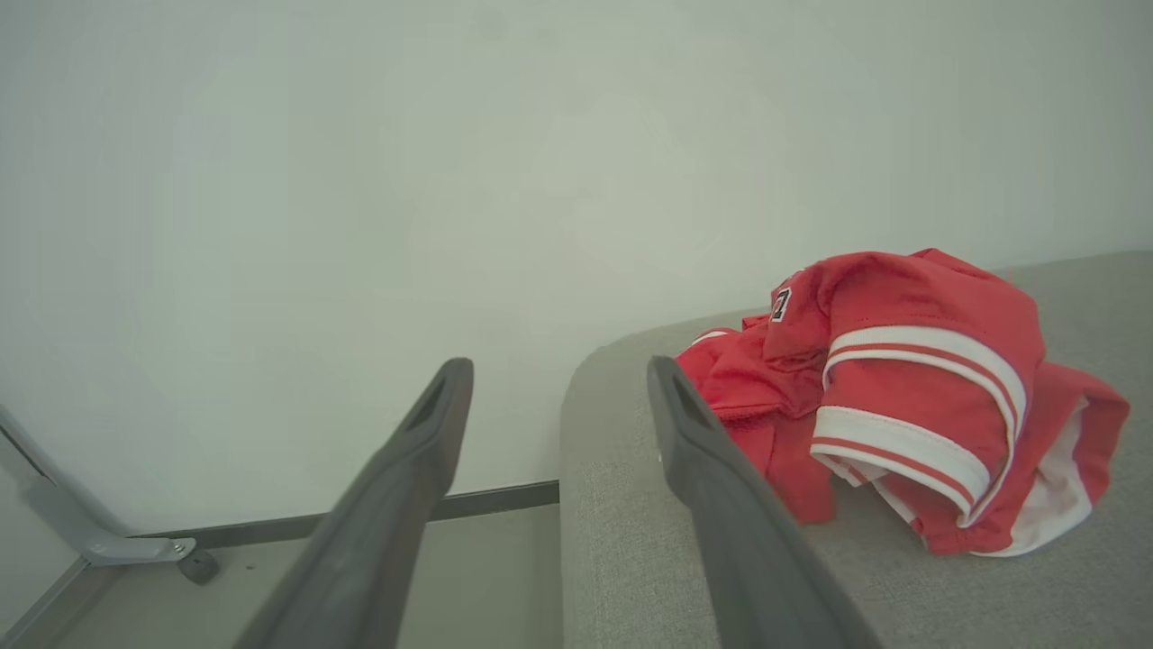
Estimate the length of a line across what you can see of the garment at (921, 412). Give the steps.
True size ≈ 18.3 cm
Opposite edges: (804, 269), (1032, 548)
Apparent size = √((1032 − 804)² + (548 − 269)²) = 360 px
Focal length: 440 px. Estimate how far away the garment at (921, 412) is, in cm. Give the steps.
Distance from the camera = focal length × true size ÷ apparent size = 440 × 18.3 ÷ 360 = 22.4 cm
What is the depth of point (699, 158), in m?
0.48
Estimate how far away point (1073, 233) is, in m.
0.52
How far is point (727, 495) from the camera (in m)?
0.07
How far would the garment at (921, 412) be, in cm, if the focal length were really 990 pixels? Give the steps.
Distance from the camera = focal length × true size ÷ apparent size = 990 × 18.3 ÷ 360 = 50.3 cm
